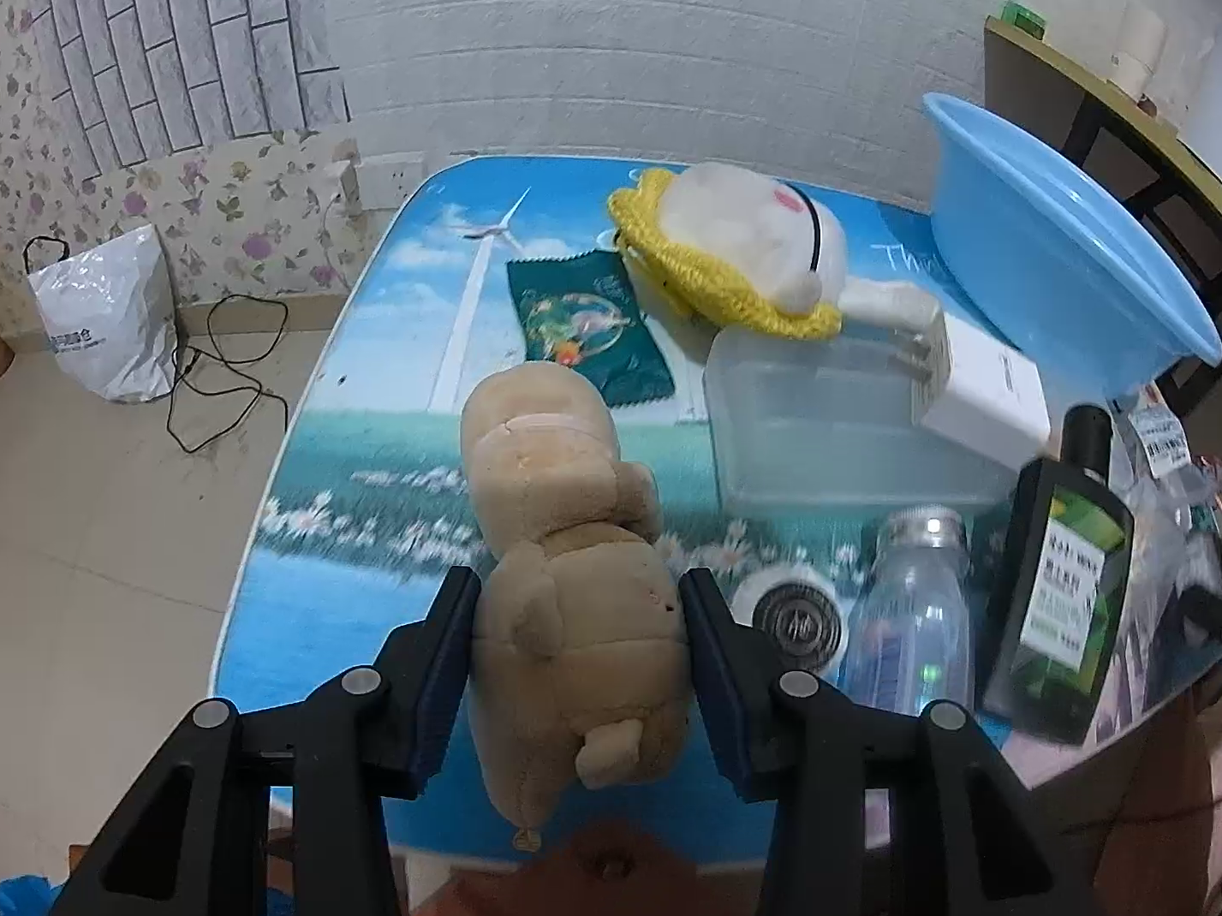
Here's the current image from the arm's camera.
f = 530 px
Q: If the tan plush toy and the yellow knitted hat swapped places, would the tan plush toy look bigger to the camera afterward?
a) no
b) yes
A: a
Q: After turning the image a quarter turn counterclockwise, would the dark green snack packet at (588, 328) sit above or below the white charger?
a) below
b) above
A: a
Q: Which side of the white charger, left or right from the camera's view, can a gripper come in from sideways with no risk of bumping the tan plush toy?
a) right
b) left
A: a
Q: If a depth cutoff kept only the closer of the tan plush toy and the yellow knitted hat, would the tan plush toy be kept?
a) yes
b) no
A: a
